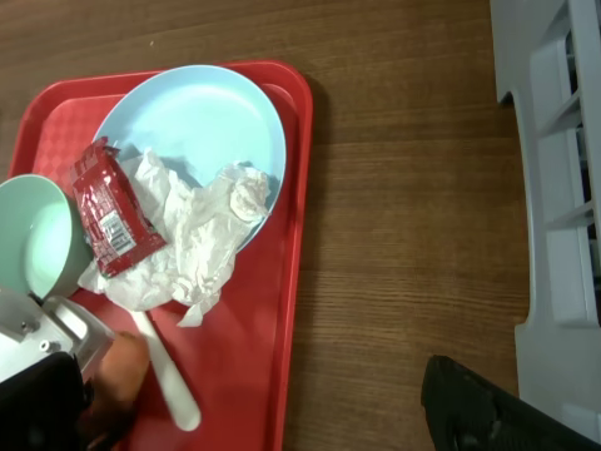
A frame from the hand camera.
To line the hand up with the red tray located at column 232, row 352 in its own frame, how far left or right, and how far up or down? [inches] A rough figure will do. Left 1 inch / down 6 inches
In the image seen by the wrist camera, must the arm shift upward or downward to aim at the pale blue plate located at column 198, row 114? Up
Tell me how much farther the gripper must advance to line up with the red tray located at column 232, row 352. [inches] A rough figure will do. About 6 inches
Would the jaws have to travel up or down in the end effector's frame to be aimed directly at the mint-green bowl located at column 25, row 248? Down
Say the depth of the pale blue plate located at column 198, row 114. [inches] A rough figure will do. About 14 inches
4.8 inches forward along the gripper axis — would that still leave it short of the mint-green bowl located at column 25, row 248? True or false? True
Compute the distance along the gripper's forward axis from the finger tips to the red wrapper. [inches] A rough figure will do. About 8 inches
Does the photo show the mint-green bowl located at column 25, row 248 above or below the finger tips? Above
